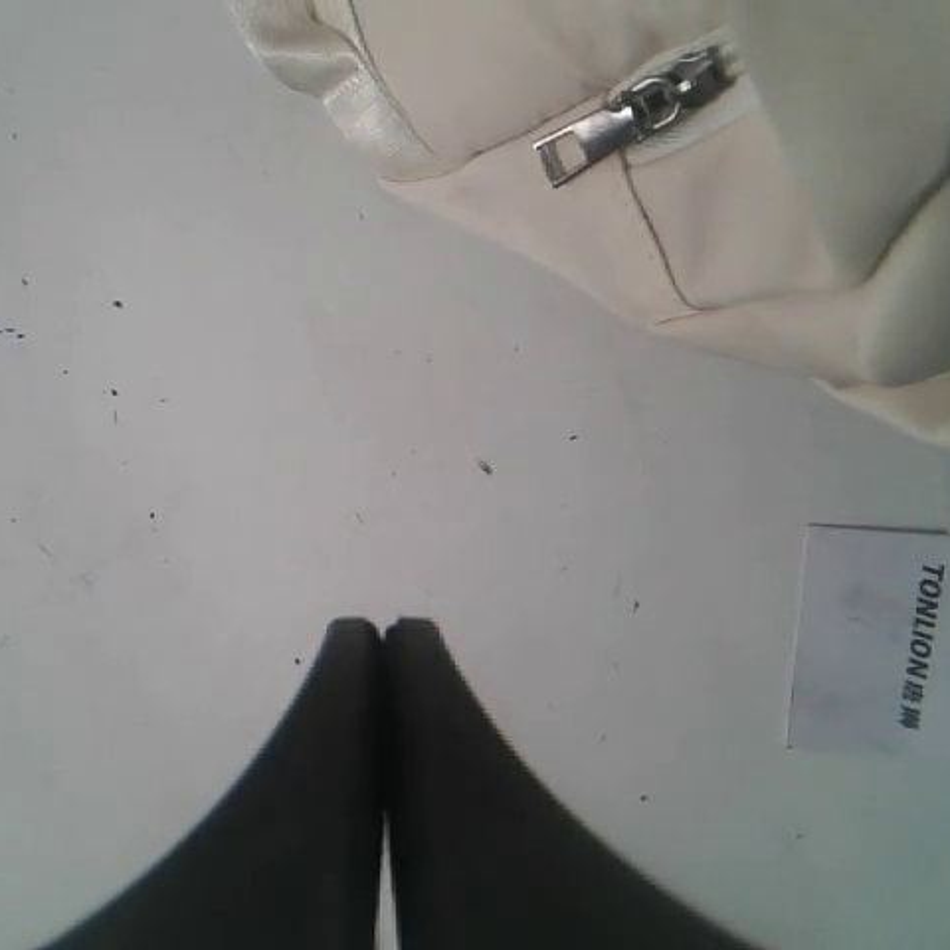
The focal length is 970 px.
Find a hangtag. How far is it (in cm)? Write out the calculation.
Pixel: (895, 638)
Edge pixels: (893, 754), (907, 528)
Span in pixels = sqrt((907 - 893)^2 + (754 - 528)^2) = 226 px
True span: about 6.8 cm
Depth = focal length * true span / span in pixels = 970 * 6.8 / 226 = 29.2 cm
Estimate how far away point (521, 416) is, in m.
0.285
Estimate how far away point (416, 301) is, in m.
0.283
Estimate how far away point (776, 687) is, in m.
0.289
